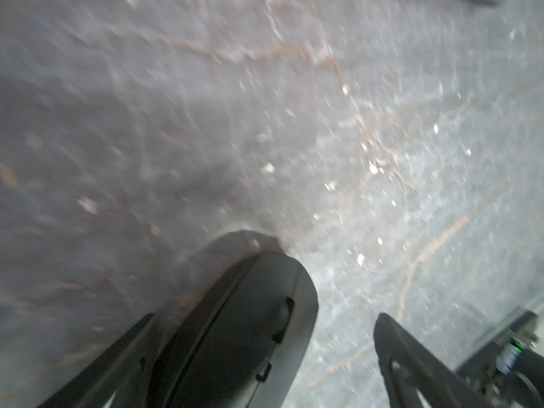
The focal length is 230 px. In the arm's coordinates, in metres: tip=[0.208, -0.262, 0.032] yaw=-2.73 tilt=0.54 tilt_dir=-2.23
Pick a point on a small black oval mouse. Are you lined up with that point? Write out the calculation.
Small black oval mouse: pixel (230, 360)
Spot straight below the gripper: (261, 323)
Offset right in the image ≈ -0.017 m
Offset up in the image ≈ -0.006 m
Image right, in the arm's axes = (cos(yaw), sin(yaw)) = (cos(-2.73), sin(-2.73)) = (-0.916, -0.400)
Image up, in the arm's axes = (-sin(yaw), cos(yaw)) = (0.400, -0.916)
Move = offset right × image right + offset up × image up = -0.017 × (-0.916, -0.400) + (-0.006) × (0.400, -0.916) = (0.013, 0.012) m
Goal = tip + move = (0.208, -0.262) + (0.013, 0.012) = (0.221, -0.250) m
Length of the move = √(0.013² + 0.012²) = 0.018 m
Lined up (within 0.02 m)? 0.018 < 0.02, so yes
